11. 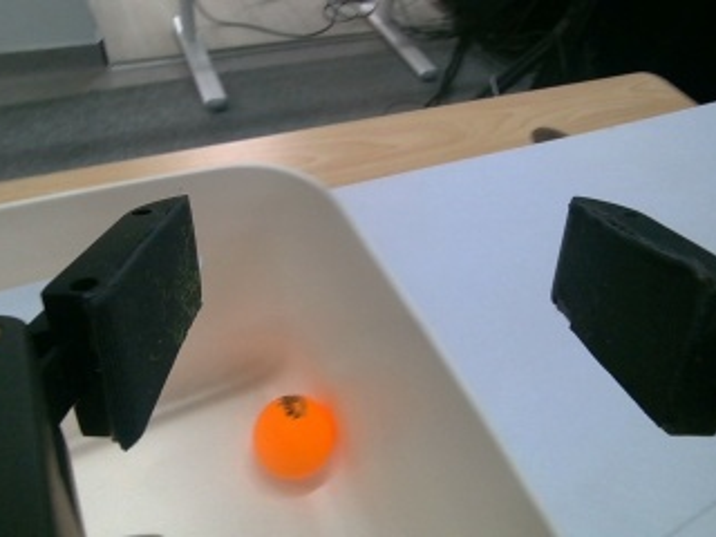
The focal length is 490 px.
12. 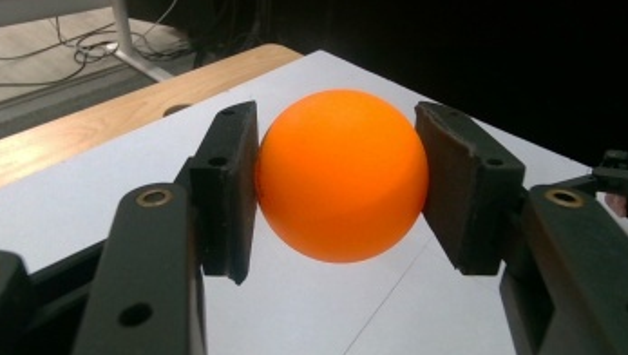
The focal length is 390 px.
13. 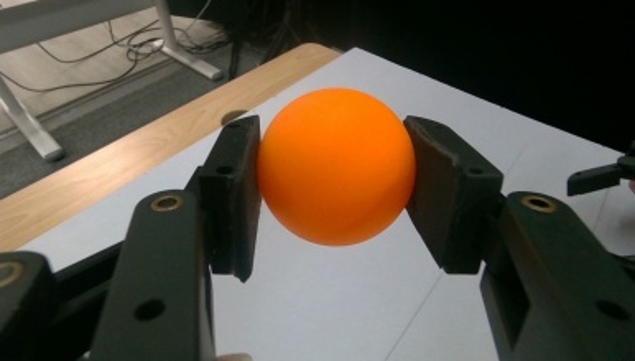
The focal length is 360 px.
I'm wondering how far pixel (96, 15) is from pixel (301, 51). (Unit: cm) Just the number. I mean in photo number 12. 150.0
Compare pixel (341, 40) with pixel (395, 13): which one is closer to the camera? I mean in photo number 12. pixel (395, 13)
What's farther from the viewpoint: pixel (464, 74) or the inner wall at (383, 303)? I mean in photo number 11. pixel (464, 74)
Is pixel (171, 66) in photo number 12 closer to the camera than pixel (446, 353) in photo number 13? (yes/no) no
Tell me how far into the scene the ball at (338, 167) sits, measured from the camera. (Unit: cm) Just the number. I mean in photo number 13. 9.1
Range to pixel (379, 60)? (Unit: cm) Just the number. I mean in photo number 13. 58.0
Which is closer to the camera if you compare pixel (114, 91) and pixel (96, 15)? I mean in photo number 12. pixel (114, 91)
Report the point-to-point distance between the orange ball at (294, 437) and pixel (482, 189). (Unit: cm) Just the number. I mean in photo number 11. 27.3
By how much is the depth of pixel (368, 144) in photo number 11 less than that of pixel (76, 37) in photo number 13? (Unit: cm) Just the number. 160.3
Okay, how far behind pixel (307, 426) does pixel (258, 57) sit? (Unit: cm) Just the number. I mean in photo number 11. 151.3
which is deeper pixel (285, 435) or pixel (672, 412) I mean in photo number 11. pixel (285, 435)
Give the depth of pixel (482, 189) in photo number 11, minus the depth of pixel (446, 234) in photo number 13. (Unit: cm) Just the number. 33.3
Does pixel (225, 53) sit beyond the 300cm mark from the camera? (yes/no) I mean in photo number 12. no
